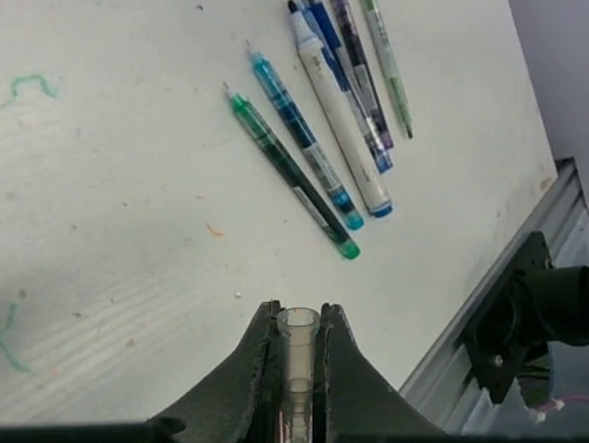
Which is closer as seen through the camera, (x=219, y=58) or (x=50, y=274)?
(x=50, y=274)

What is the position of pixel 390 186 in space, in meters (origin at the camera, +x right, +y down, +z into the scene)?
(0.066, -0.024, 0.367)

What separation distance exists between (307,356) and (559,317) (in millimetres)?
373

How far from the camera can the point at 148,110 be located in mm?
239

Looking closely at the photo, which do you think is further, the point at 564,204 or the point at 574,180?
the point at 574,180

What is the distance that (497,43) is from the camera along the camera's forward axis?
55.4 cm

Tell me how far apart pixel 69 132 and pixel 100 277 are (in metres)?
0.056

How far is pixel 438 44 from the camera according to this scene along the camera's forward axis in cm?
45.2

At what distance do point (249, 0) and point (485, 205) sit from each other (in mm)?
286

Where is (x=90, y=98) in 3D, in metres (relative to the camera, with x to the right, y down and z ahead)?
(-0.080, -0.048, 0.221)

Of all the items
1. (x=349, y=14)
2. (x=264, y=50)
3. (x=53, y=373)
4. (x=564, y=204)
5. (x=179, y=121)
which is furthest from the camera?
(x=564, y=204)

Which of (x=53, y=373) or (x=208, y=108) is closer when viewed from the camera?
(x=53, y=373)

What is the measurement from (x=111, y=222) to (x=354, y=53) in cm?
20.3

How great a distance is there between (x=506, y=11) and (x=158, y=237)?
526 millimetres

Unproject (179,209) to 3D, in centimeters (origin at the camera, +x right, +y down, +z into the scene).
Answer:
(-5.0, -0.5, 24.2)

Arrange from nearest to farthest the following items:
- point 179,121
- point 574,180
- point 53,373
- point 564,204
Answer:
point 53,373 → point 179,121 → point 564,204 → point 574,180

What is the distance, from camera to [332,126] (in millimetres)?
326

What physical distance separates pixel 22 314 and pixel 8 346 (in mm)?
11

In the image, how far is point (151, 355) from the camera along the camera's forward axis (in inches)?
8.73

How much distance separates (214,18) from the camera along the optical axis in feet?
0.900

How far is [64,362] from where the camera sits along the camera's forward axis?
0.649 ft

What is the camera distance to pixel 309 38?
308 mm

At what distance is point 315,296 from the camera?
0.296 m
